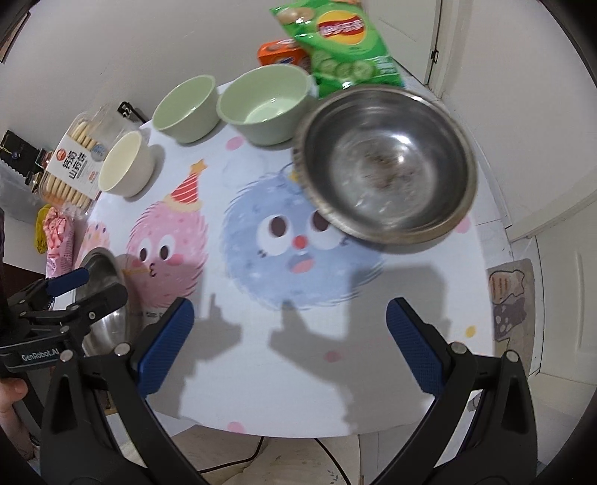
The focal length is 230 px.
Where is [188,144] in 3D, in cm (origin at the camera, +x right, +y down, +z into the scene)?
(-16.2, -14.6, 32.5)

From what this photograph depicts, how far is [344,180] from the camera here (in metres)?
0.244

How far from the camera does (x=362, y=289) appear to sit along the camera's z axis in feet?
0.687

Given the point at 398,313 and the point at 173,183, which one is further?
the point at 173,183

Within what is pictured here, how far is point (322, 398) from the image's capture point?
187 mm

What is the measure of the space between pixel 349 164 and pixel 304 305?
0.162 metres

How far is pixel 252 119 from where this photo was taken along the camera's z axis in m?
0.298

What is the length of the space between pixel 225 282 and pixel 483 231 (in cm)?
111.0

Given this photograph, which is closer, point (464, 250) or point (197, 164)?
point (464, 250)

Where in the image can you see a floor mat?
[511,295]

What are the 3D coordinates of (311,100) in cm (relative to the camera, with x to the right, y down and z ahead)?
(2.7, -15.6, 23.4)

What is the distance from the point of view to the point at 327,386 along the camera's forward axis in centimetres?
19.0

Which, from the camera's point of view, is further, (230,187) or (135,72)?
(135,72)

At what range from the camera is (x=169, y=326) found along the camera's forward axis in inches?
3.16

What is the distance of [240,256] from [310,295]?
0.089 metres

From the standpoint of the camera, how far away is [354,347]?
196mm

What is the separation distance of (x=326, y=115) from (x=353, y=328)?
0.222 m

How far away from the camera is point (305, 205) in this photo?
0.246 meters
